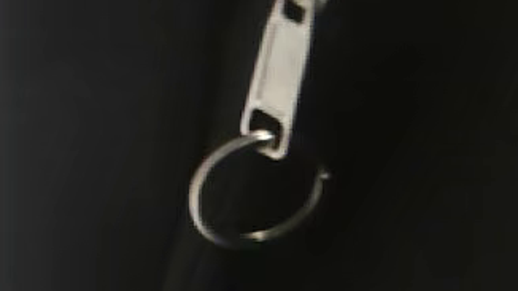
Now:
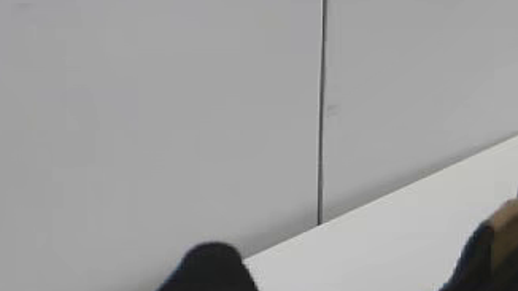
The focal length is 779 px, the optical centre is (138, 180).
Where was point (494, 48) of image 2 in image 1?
out of view
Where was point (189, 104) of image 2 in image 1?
out of view
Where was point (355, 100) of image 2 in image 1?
out of view
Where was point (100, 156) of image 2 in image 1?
out of view
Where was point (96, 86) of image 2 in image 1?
out of view
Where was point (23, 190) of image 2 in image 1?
out of view
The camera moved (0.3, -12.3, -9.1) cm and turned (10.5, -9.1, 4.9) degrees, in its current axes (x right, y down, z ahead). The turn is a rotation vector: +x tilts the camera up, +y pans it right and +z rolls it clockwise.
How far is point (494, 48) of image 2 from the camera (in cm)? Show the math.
Same point in image 1: out of view, so can't triangulate
Depth ≈ 61.5 cm
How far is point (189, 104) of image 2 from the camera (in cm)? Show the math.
Same point in image 1: out of view, so can't triangulate
Depth ≈ 49.4 cm
